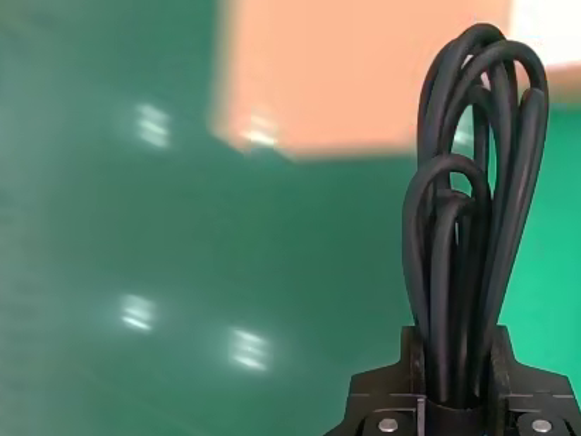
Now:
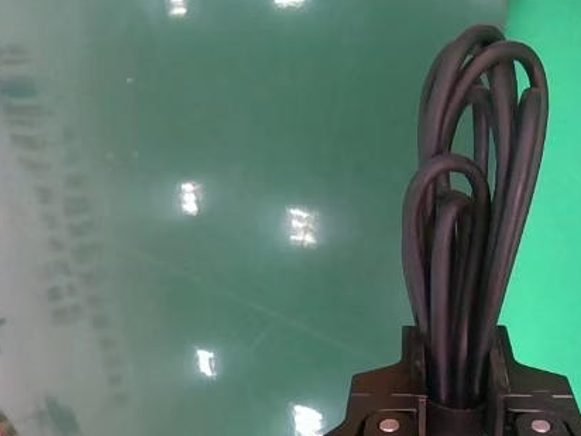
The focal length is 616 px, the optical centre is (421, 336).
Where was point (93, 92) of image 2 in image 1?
[49, 205]
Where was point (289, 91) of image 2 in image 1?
[249, 223]
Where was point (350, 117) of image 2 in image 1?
[306, 253]
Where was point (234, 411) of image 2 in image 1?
out of view
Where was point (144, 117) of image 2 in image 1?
[98, 234]
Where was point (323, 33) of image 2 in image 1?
[287, 175]
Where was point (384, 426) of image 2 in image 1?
on the gripper
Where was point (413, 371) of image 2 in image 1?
on the gripper
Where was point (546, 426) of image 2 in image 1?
on the gripper
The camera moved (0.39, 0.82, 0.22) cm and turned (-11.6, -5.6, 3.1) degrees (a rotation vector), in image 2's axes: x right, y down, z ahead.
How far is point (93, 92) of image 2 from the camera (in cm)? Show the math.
Same point in image 1: (49, 205)
Lens distortion: small
With the camera's turn undone = (49, 205) rotated by (11.6, 5.6, -3.1) degrees = (98, 98)
Shift in y = 98 - 92 = 6 px, too small to triangulate
Estimated depth ≈ 78.3 cm
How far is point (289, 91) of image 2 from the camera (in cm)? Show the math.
Same point in image 1: (249, 223)
Lens distortion: small
With the camera's turn undone = (249, 223) rotated by (11.6, 5.6, -3.1) degrees = (295, 100)
Shift in y = 100 - 91 = 9 px, too small to triangulate
Estimated depth ≈ 52.9 cm
